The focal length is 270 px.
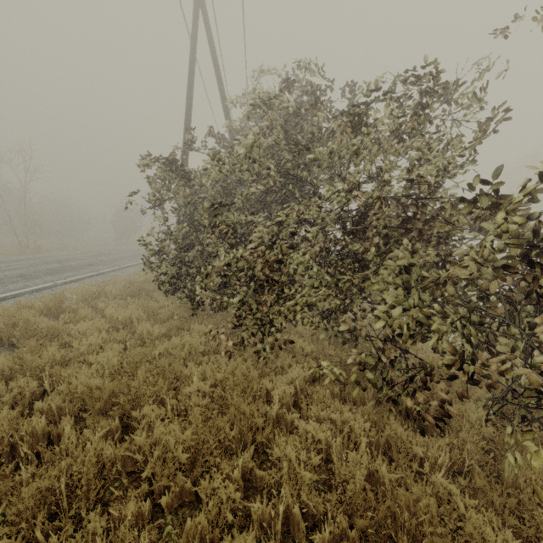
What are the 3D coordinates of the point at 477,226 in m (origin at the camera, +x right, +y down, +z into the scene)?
(3.46, -0.76, 4.57)

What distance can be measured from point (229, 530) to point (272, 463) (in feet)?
2.86

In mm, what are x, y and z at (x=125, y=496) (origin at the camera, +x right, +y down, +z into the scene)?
(-1499, 2321, 2797)

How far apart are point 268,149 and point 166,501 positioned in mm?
6030

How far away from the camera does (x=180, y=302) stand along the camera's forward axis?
7027 millimetres

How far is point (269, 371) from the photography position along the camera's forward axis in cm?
488

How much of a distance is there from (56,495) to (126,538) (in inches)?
36.4

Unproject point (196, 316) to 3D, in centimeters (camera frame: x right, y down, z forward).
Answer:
(-194, 115, 702)

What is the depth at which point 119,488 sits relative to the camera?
288 cm

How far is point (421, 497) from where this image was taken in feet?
7.68

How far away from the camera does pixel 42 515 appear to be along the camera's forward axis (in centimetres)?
232

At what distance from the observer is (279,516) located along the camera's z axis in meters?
2.52

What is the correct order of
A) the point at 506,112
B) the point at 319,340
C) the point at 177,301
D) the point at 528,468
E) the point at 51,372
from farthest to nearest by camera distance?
the point at 177,301, the point at 319,340, the point at 51,372, the point at 506,112, the point at 528,468

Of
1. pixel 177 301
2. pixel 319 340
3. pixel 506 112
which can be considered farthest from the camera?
pixel 177 301

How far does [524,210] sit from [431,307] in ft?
5.97

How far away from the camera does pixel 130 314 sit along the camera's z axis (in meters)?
6.78

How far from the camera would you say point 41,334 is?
5.54 meters

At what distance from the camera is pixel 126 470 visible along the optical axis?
3.07 meters

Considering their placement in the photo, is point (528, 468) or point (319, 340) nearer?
point (528, 468)

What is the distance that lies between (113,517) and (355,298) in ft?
13.9

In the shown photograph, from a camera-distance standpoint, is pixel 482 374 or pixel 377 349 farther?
pixel 377 349

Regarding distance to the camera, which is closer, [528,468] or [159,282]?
[528,468]

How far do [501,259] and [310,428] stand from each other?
298 cm
